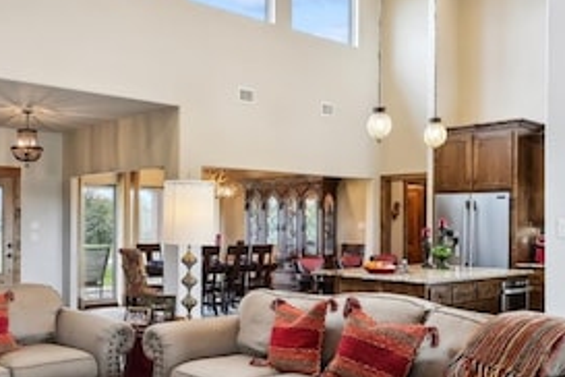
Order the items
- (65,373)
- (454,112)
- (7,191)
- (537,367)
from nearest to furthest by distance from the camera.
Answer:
1. (537,367)
2. (65,373)
3. (7,191)
4. (454,112)

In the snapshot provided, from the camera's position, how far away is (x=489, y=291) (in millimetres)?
6865

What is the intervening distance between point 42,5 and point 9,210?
3.45m

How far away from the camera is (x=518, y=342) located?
10.4 ft

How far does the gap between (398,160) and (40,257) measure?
5.26 m

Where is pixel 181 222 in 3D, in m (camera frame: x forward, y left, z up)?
(4.64, 0.72, -0.24)

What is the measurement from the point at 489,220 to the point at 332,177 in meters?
2.12

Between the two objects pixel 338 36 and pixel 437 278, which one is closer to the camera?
pixel 437 278

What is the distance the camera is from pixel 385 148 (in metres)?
10.2

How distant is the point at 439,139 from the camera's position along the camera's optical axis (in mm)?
8093

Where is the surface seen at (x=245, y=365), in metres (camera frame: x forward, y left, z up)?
(3.93, 0.23, -1.05)

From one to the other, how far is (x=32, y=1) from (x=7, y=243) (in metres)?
3.75

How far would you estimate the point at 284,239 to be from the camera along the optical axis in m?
12.4

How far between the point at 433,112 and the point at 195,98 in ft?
12.2

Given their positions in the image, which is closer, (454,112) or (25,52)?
(25,52)

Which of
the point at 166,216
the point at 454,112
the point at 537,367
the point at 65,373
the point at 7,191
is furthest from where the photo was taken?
the point at 454,112

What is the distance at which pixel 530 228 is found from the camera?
8842 mm

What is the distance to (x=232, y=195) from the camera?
508 inches

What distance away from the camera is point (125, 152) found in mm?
7946

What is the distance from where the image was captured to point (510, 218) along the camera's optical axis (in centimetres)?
855

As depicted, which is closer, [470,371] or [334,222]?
[470,371]

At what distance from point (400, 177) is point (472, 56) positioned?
187 centimetres

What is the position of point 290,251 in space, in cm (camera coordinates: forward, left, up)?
(1223, -9, -115)
